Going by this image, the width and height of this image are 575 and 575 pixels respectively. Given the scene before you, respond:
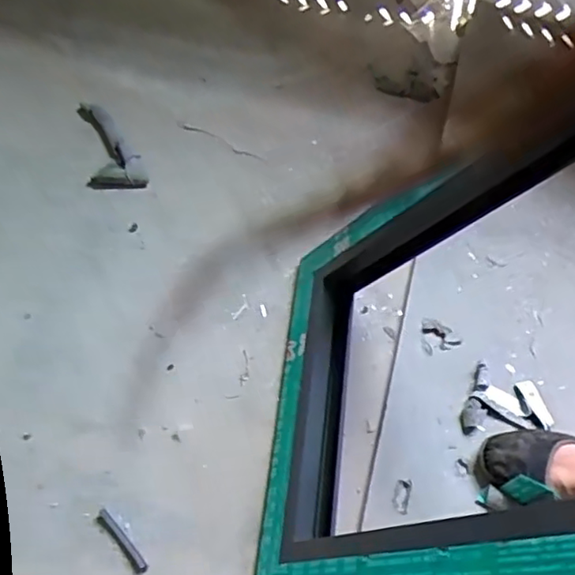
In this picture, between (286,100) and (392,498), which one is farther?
(286,100)

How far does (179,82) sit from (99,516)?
0.77 meters

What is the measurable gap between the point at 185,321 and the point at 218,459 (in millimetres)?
206

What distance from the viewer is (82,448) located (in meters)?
0.77

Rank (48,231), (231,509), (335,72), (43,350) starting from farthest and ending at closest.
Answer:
1. (335,72)
2. (48,231)
3. (43,350)
4. (231,509)

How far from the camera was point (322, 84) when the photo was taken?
3.944ft

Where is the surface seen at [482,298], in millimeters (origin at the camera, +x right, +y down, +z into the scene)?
(293, 16, 933)

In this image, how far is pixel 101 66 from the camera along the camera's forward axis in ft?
3.62

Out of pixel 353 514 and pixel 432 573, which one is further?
pixel 353 514

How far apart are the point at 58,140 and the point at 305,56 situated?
1.621 ft

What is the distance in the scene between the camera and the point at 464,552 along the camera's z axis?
47.4 cm

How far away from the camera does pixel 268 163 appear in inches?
42.38

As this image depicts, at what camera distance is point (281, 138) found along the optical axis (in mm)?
1114

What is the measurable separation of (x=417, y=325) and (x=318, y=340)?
0.545 ft

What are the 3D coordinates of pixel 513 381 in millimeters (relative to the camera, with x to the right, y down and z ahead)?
(318, 133, 871)

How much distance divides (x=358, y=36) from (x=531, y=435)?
0.86m

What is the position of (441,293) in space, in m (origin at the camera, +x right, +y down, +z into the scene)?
(0.231, 0.009, 0.931)

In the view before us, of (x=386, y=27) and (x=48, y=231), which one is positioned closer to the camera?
(x=48, y=231)

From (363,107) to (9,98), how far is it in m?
0.62

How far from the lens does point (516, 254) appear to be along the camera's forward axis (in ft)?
3.21

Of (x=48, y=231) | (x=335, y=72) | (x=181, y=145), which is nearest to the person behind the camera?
(x=48, y=231)

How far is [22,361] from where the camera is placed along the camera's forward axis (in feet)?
2.69

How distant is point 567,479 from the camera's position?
0.75 meters
